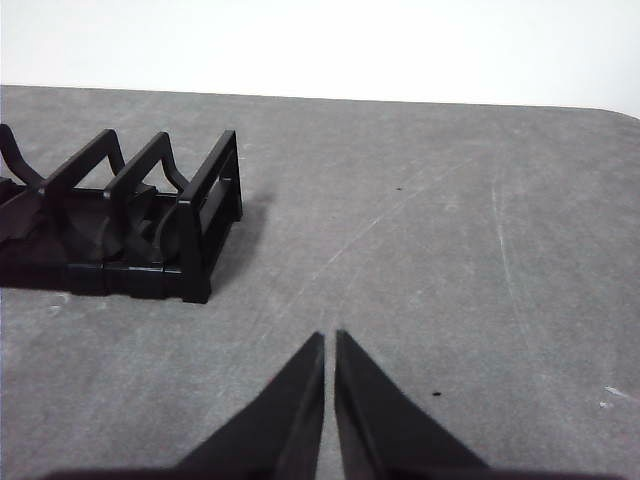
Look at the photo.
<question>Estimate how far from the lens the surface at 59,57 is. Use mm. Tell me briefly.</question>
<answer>Along the camera's viewing axis, the surface at 59,57 is 673 mm out.</answer>
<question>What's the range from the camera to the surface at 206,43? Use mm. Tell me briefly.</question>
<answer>The depth of the surface at 206,43 is 659 mm.</answer>
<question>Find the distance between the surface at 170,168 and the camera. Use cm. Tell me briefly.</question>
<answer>Looking through the camera, the surface at 170,168 is about 36.5 cm away.</answer>
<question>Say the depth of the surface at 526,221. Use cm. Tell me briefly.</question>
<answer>From the lens, the surface at 526,221 is about 40.9 cm away.</answer>
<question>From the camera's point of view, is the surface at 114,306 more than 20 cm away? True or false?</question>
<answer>True.</answer>
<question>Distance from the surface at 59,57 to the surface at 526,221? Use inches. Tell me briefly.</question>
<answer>Taking depth into account, the surface at 526,221 and the surface at 59,57 are 27.0 in apart.</answer>
